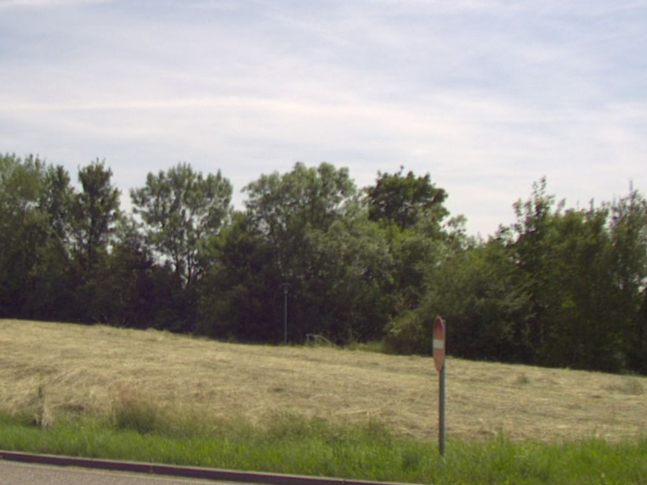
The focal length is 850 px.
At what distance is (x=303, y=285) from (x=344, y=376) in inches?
964

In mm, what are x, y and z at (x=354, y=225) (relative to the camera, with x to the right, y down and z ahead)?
(1541, -875, 47948)

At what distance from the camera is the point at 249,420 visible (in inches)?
501

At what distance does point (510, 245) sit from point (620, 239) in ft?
19.1

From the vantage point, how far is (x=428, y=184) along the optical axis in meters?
65.1

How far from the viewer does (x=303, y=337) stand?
45.3m

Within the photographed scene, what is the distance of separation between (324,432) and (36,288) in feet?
152

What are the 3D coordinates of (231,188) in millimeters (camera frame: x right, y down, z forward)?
(-5761, -3278, 53681)

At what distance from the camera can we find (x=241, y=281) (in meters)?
45.8

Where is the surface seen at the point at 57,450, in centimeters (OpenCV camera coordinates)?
(-301, 231, 924)

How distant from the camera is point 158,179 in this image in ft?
171

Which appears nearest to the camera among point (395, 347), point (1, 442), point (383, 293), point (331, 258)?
point (1, 442)

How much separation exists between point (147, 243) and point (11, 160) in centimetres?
1673

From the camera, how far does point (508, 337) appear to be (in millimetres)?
38819

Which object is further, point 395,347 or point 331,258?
point 331,258

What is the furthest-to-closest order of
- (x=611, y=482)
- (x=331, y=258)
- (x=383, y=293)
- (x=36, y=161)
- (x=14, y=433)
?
(x=36, y=161)
(x=383, y=293)
(x=331, y=258)
(x=14, y=433)
(x=611, y=482)

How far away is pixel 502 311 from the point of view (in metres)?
38.3

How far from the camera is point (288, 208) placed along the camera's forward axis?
48.1 m

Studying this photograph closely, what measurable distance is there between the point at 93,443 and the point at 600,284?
104 ft

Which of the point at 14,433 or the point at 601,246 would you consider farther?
the point at 601,246

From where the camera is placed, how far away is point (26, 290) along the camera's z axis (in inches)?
2136

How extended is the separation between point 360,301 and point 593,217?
39.2 ft

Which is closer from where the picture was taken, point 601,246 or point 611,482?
point 611,482
